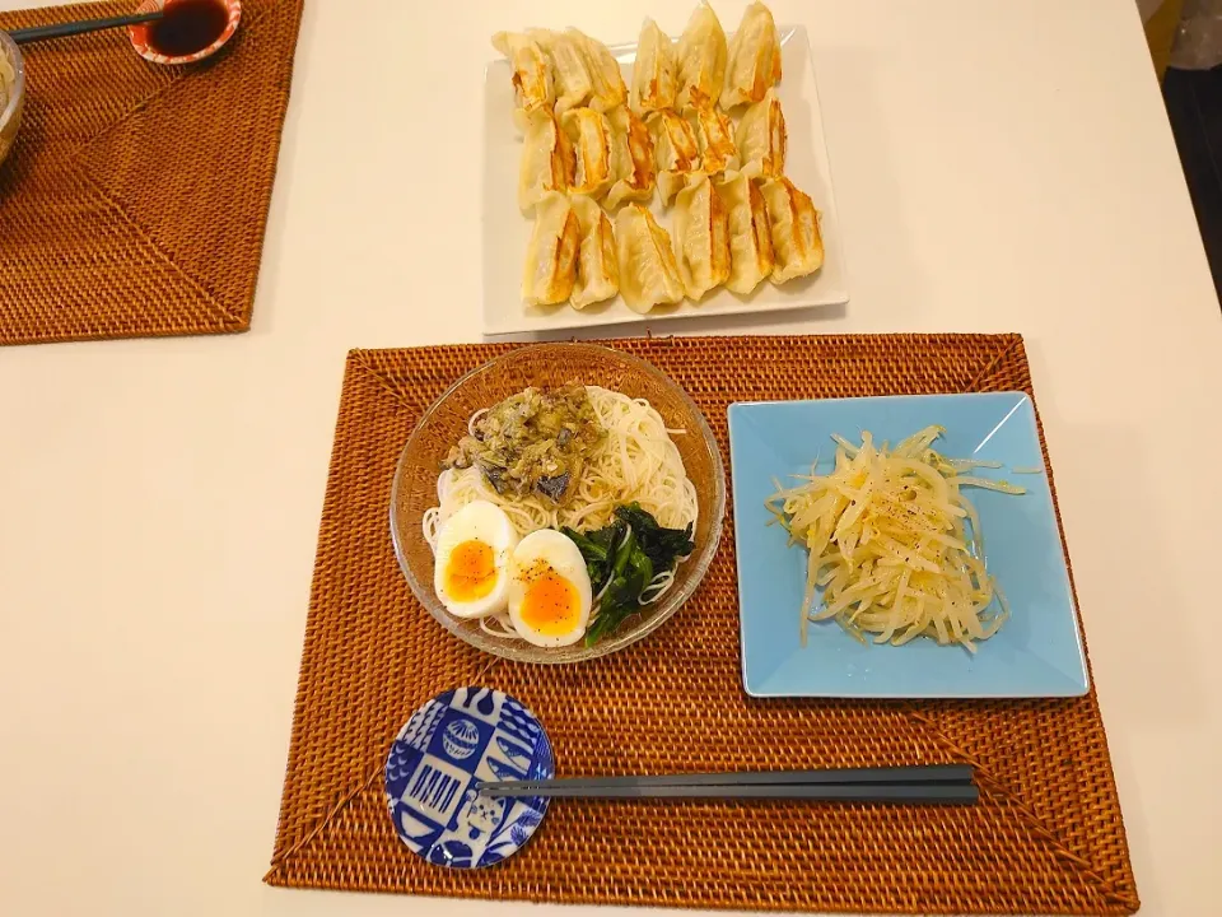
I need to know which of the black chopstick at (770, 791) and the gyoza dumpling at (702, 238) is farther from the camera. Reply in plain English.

The gyoza dumpling is more distant.

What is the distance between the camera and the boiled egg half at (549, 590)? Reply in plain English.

Roughly 49.0 centimetres from the viewpoint.

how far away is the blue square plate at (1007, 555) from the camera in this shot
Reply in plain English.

The depth is 50.0 centimetres.

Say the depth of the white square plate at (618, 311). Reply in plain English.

It's about 59.4 centimetres away.

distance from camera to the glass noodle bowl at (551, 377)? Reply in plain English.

56.9 centimetres or so.

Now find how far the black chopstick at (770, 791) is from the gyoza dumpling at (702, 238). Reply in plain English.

Approximately 31.1 centimetres.

